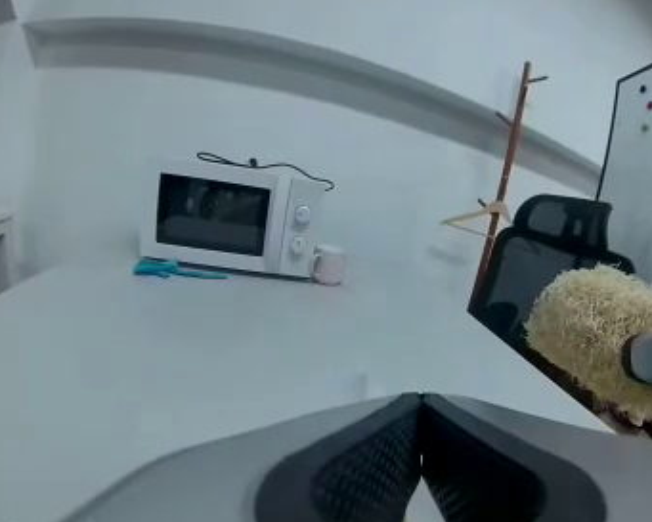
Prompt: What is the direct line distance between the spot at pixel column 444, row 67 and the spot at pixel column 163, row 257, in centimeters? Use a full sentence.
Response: The distance from the spot at pixel column 444, row 67 to the spot at pixel column 163, row 257 is 115 cm.

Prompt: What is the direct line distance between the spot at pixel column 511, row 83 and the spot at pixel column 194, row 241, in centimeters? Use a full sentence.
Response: The distance from the spot at pixel column 511, row 83 to the spot at pixel column 194, row 241 is 134 cm.

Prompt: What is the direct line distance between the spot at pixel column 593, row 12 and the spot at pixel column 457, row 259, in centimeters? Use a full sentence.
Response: The distance from the spot at pixel column 593, row 12 to the spot at pixel column 457, row 259 is 168 cm.

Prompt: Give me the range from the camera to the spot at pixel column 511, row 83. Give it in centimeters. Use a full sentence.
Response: Relative to the camera, the spot at pixel column 511, row 83 sits at a depth of 95 cm.

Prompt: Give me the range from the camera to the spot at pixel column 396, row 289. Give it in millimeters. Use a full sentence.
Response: The distance from the camera to the spot at pixel column 396, row 289 is 794 mm.

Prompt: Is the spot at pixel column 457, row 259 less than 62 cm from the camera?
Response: no

